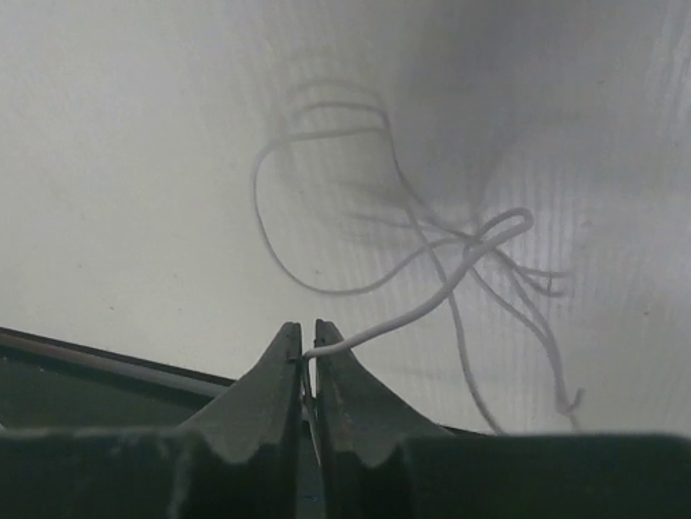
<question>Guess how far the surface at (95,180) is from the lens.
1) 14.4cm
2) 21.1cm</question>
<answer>2</answer>
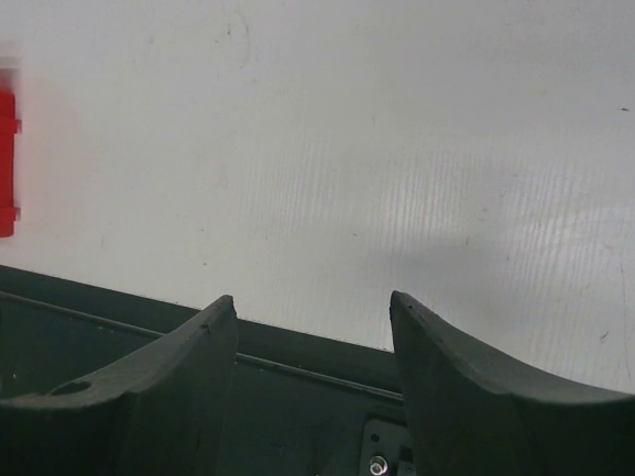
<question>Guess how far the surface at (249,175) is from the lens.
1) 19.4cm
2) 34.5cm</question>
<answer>2</answer>
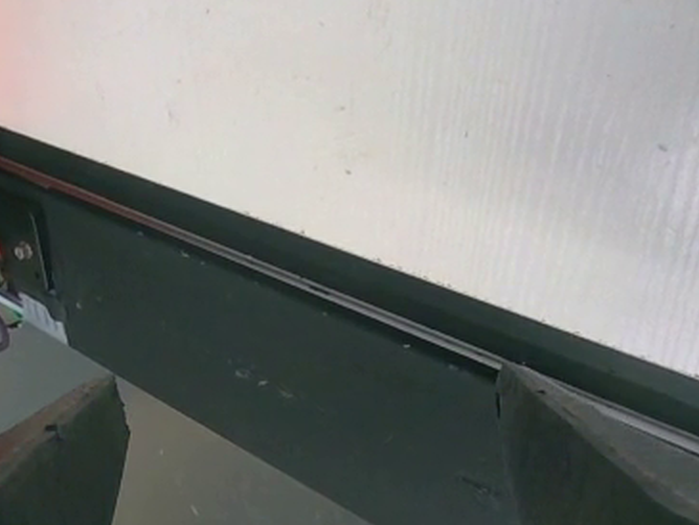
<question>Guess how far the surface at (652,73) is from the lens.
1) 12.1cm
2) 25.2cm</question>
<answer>2</answer>
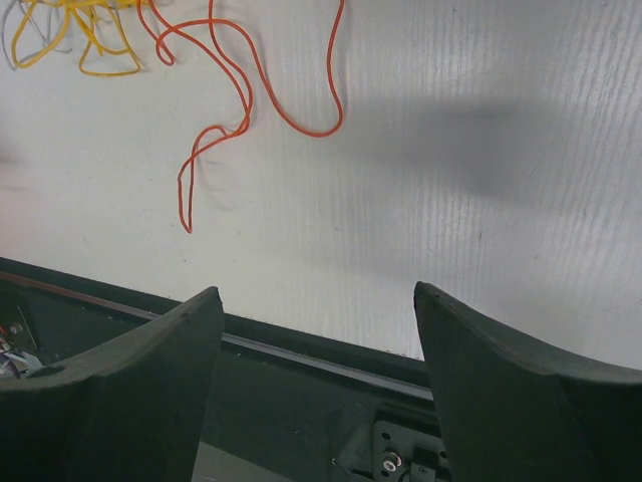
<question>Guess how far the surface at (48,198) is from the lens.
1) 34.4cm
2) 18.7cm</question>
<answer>1</answer>
